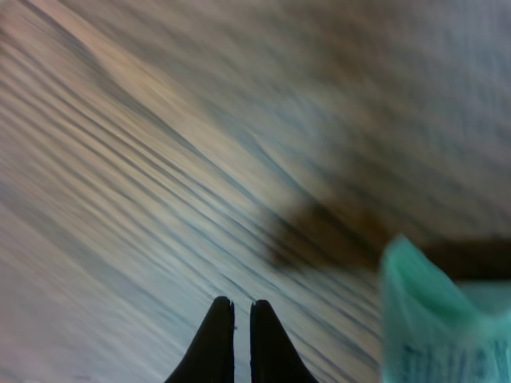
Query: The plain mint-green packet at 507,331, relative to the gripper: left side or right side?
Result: Right, that's it.
